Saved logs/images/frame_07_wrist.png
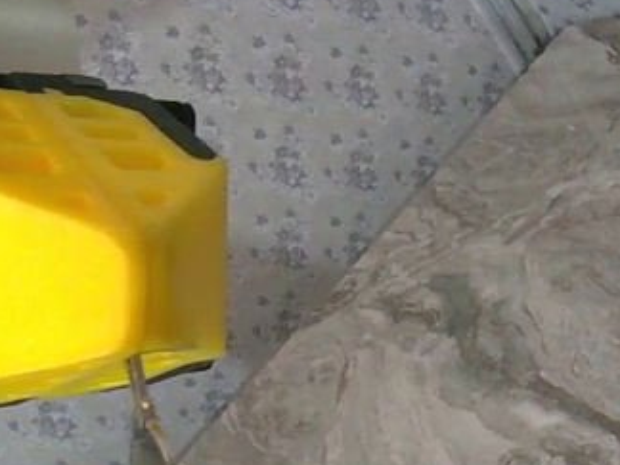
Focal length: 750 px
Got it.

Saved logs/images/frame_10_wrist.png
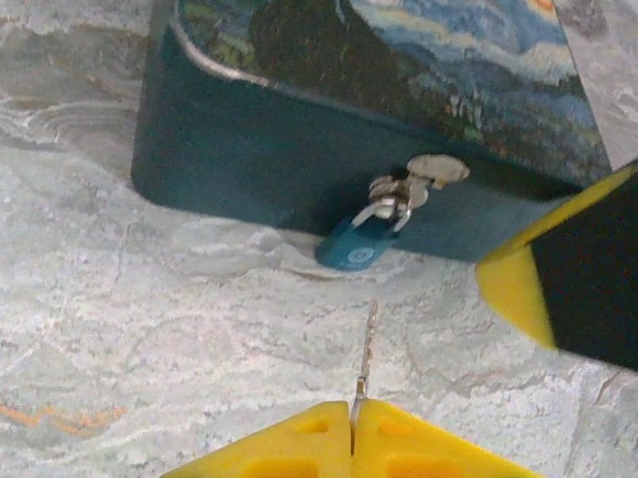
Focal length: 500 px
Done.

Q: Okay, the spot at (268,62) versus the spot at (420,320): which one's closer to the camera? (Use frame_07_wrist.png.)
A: The spot at (420,320) is nearer the lens.
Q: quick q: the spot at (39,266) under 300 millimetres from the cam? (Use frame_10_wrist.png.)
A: yes
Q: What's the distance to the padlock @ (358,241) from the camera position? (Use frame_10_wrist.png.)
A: About 181 millimetres.
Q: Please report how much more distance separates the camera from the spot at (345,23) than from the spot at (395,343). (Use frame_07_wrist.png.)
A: Close to 152 millimetres.
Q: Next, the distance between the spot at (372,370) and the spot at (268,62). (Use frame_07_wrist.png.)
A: Estimated: 319 millimetres.
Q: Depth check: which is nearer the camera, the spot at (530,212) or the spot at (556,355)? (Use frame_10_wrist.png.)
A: It looks like the spot at (530,212) is nearer.
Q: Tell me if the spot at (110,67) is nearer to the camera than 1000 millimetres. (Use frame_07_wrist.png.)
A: yes
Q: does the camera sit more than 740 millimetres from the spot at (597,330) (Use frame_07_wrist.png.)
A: no
